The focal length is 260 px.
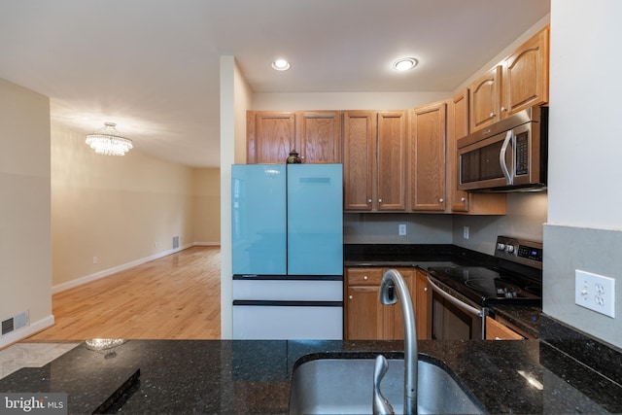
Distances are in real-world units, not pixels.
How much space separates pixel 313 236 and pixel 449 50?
5.86ft

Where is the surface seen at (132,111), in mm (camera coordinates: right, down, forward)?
(-2248, -1213, 3242)

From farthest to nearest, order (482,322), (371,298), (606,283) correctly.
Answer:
1. (371,298)
2. (482,322)
3. (606,283)

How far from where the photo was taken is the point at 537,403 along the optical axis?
595 mm

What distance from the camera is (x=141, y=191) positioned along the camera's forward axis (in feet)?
19.2

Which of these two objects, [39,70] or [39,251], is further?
[39,251]

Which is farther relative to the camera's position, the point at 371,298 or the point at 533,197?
the point at 371,298

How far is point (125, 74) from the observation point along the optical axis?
2.37 metres

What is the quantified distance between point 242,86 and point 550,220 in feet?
7.69

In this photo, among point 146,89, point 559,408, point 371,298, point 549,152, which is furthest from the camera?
point 146,89

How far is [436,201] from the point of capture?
7.54 feet

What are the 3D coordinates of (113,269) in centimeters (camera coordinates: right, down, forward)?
(-386, 121, 502)

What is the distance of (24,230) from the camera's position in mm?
2631

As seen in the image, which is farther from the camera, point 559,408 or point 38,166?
point 38,166

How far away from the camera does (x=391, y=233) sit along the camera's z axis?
2.77 meters

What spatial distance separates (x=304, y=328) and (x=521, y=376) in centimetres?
153

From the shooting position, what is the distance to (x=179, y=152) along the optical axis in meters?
5.70

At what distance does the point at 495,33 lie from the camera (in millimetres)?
1798

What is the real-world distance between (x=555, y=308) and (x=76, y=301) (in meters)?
5.05

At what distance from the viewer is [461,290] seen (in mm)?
1545

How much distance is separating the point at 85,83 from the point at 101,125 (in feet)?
5.28

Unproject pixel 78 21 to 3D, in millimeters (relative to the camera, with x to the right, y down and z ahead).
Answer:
(-1533, -1222, 1693)

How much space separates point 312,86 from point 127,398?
103 inches
